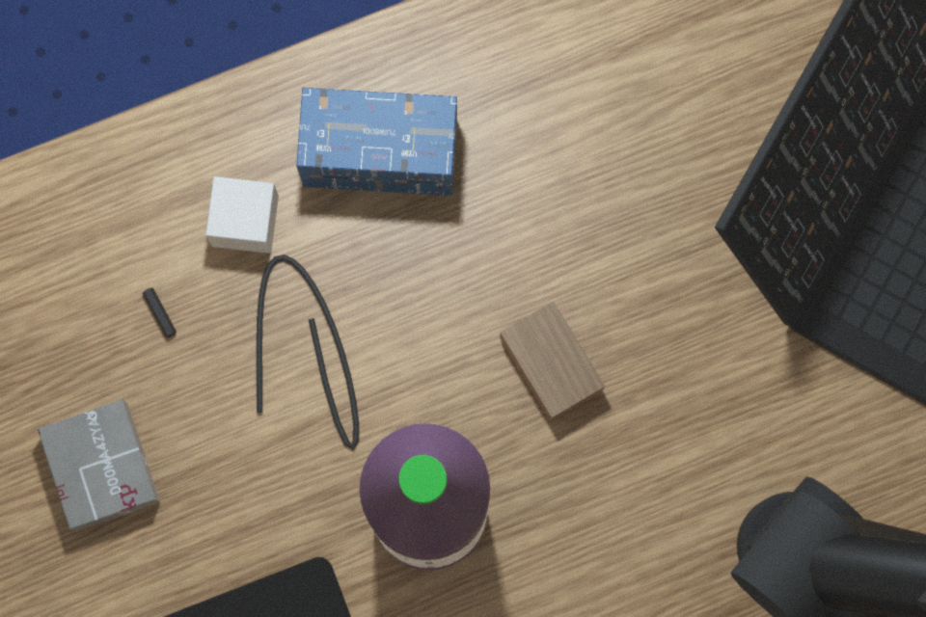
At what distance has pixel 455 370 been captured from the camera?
5.628 ft

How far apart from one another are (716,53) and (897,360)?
28.5cm

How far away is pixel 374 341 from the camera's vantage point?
171.9 cm

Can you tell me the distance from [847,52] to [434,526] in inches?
18.69

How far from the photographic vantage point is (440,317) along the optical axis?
67.81 inches

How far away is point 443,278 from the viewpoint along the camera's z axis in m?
1.728

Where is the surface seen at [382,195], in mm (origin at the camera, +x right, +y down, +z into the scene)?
(-64, -90, 1738)

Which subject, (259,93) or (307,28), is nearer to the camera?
(259,93)

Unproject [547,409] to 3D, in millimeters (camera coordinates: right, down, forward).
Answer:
(65, 78, 1682)

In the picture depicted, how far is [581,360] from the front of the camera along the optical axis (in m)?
1.688

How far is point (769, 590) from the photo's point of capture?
132.2 centimetres

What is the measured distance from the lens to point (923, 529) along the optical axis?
1.695 metres

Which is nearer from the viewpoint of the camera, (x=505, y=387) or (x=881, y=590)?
(x=881, y=590)

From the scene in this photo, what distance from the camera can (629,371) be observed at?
171.5cm

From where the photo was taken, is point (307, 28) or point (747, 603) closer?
point (747, 603)

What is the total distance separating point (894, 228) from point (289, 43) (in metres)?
1.164

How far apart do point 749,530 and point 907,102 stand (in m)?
0.361
